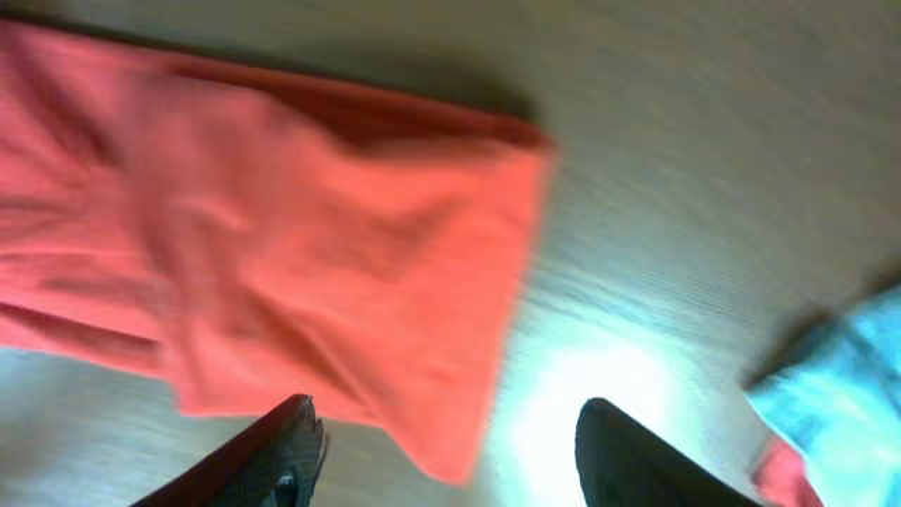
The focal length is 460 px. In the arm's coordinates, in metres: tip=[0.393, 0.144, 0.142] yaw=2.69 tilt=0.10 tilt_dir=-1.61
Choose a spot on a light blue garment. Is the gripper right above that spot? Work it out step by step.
Light blue garment: pixel (827, 400)
Going straight down, the gripper lands at: (459, 235)
Gap right in the picture: about 0.193 m
Gap up in the picture: about -0.086 m
Picture right, in the arm's axes = (cos(yaw), sin(yaw)) = (cos(2.69), sin(2.69)) = (-0.900, 0.436)
Picture up, in the arm's axes = (-sin(yaw), cos(yaw)) = (-0.436, -0.900)
Move = gap right * picture right + gap up * picture up = 0.193 * (-0.900, 0.436) + (-0.086) * (-0.436, -0.900) = (-0.136, 0.162) m
Target = tip + move = (0.393, 0.144) + (-0.136, 0.162) = (0.257, 0.306) m
Distance to move = sqrt((-0.136)^2 + 0.162^2) = 0.212 m
Lined up (within 0.02 m)? 0.212 >= 0.02, so no
